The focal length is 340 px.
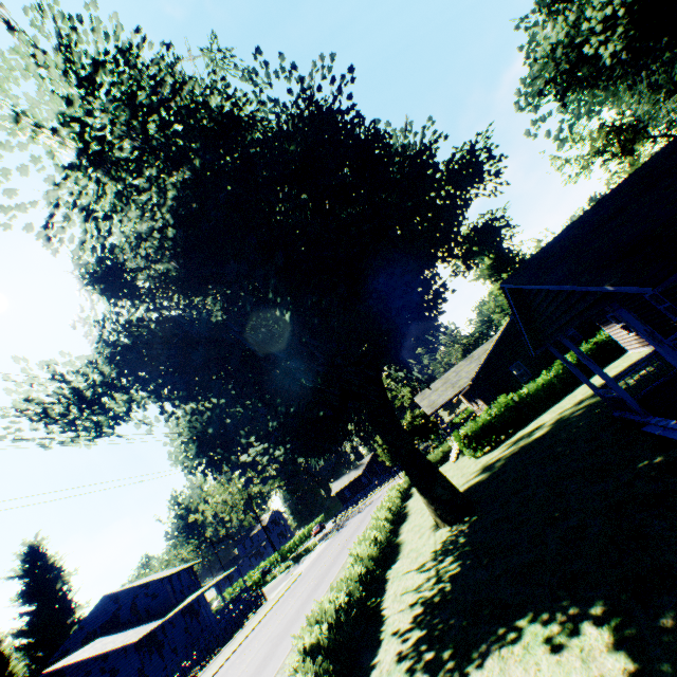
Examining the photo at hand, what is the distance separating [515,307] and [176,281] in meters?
10.9

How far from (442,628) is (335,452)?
5.54 m

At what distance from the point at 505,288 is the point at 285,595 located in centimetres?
3188

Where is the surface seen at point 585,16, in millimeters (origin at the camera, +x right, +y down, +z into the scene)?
(10729, -13991, 14703)

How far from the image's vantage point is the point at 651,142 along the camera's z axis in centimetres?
4253

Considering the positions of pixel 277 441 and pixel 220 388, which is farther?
pixel 277 441

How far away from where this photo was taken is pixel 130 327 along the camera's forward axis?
33.9ft

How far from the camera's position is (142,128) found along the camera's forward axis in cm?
919

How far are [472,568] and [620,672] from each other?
5.97 meters

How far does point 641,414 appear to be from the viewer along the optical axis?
10516 mm

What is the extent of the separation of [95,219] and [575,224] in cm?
1331

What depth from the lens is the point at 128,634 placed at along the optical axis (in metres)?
30.3

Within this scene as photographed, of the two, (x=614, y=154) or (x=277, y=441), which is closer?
(x=277, y=441)

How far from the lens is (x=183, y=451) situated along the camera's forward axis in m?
17.4

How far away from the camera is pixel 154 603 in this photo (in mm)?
36500

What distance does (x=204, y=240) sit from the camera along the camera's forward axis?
11.3 m

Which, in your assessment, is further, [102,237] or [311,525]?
[311,525]

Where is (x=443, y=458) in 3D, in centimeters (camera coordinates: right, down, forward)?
(1082, 1235, 3481)

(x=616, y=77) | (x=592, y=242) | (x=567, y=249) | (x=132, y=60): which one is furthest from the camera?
(x=616, y=77)

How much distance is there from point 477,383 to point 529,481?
20.0 meters

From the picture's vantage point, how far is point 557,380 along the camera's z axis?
2381 centimetres

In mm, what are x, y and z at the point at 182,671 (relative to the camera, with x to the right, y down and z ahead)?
(-10414, 22205, 22594)

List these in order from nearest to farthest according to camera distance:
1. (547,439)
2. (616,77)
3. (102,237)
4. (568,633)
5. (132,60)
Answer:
(568,633) → (102,237) → (132,60) → (547,439) → (616,77)
